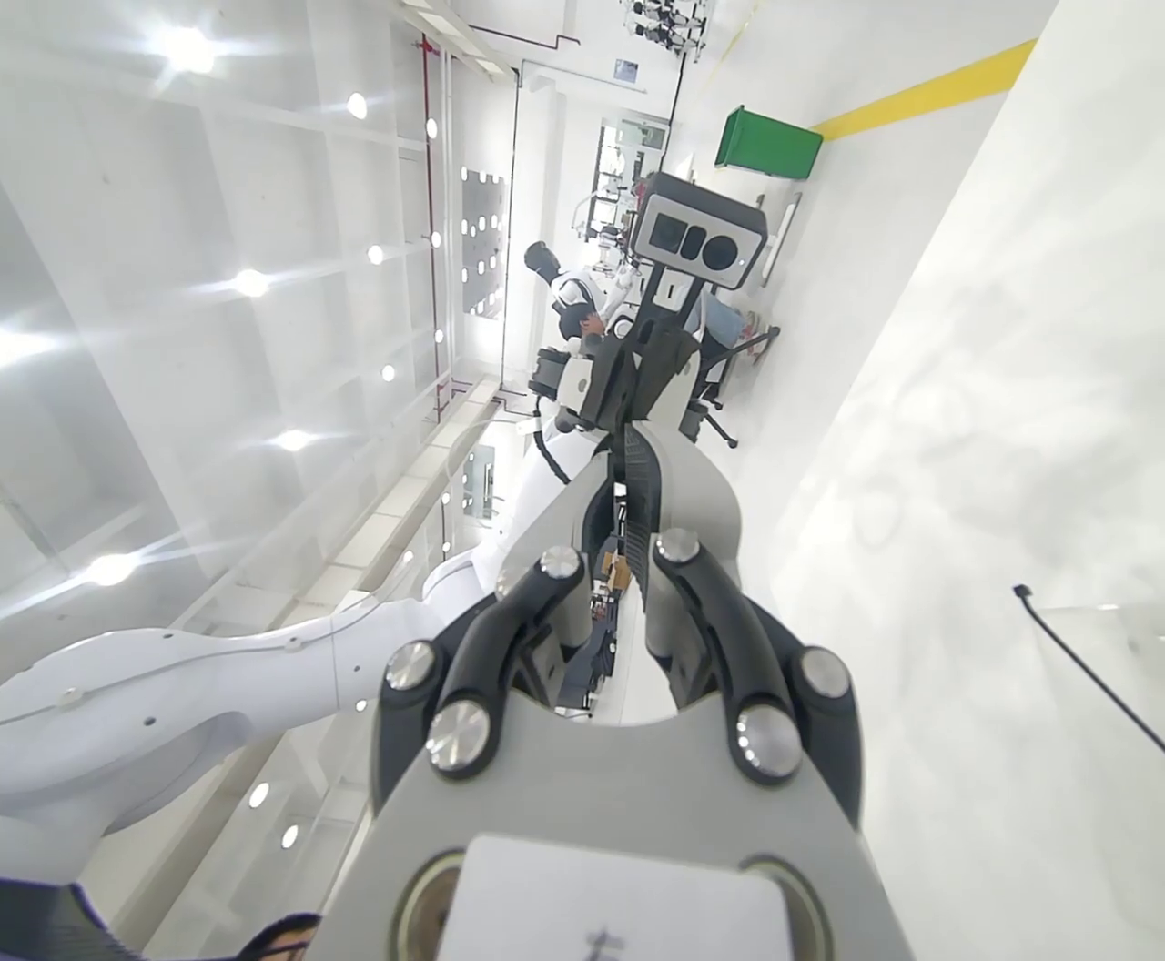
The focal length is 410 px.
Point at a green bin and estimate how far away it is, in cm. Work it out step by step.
Pixel: (769, 146)
Endpoints: (721, 134), (814, 161)
Size in the image = sqrt((814 - 721)^2 + (161 - 134)^2) = 97 px
True size: about 49.5 cm
Depth = focal length * true size / size in the image = 410 * 49.5 / 97 = 209.2 cm
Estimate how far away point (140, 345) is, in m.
3.218
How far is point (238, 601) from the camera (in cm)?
462.8
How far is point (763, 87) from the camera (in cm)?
317.8
